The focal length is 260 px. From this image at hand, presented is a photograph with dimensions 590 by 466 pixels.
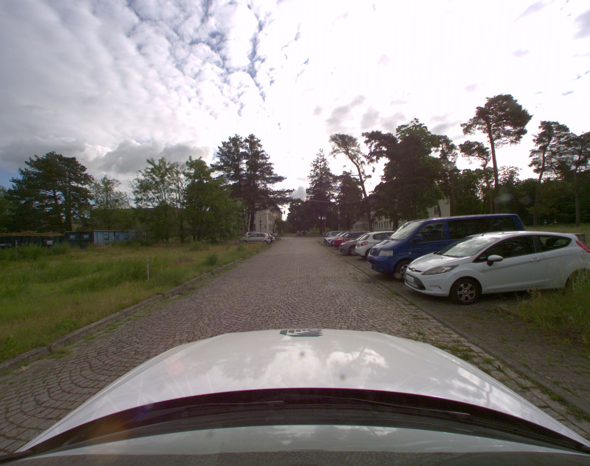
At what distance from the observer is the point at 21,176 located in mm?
48577

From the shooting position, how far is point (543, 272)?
18.0ft

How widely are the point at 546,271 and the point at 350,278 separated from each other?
4754 millimetres

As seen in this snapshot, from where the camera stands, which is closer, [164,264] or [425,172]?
[164,264]

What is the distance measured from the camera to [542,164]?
166ft

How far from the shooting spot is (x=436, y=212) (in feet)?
259

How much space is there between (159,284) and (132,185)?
2648 cm

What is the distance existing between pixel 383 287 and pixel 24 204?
218 ft

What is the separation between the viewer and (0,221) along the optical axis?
52.9 metres

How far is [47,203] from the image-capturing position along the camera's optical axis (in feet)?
176

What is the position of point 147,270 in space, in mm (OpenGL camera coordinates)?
(-4818, -1202, -8525)

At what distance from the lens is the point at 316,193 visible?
7512 centimetres

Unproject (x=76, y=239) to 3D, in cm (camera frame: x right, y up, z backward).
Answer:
(-1912, -55, -2278)

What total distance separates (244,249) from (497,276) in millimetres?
16746

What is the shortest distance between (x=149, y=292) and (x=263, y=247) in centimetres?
1853

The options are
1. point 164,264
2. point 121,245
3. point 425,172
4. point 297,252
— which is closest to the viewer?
point 164,264

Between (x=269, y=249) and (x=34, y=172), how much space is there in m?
55.4

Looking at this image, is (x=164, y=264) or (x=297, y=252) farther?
(x=297, y=252)

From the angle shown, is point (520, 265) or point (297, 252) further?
point (297, 252)

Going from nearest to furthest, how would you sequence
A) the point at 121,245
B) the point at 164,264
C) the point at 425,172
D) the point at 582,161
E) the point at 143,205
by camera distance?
1. the point at 164,264
2. the point at 121,245
3. the point at 143,205
4. the point at 425,172
5. the point at 582,161

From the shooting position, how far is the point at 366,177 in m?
47.4

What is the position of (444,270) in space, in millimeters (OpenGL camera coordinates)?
(3277, -811, -5654)

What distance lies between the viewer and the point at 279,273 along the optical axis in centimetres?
925
